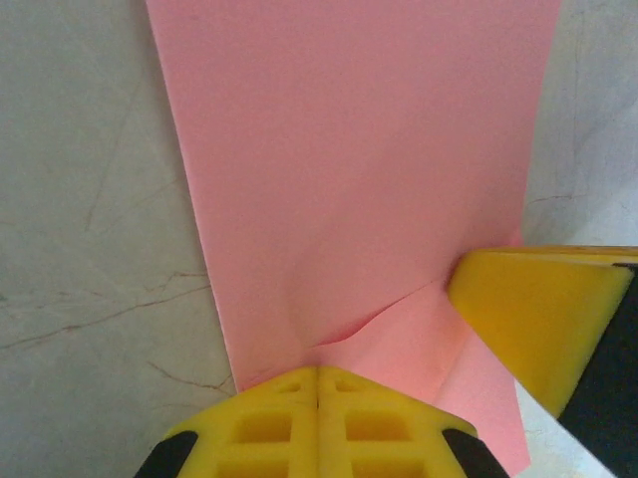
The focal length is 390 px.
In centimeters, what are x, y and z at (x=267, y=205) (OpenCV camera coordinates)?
(-0.8, -0.6, 7.1)

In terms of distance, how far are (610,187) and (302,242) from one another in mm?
141

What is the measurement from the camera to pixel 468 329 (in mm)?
125

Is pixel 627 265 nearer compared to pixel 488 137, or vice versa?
pixel 627 265

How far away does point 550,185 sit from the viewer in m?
0.13

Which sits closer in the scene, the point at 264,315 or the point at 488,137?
the point at 264,315

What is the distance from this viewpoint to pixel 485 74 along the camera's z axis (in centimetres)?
9.1

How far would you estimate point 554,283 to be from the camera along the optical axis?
0.08 m

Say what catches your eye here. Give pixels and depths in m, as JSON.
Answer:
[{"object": "paper", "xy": [349, 179], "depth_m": 0.079}]

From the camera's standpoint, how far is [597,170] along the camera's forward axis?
5.54 inches

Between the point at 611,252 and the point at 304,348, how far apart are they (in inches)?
3.27

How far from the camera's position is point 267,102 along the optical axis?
0.212 ft

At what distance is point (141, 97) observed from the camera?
0.06 metres

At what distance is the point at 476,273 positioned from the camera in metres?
0.10

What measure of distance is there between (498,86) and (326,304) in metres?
0.07

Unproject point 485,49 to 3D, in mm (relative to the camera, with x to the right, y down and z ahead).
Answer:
(40, -44, 89)

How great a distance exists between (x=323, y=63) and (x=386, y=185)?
1.16 inches
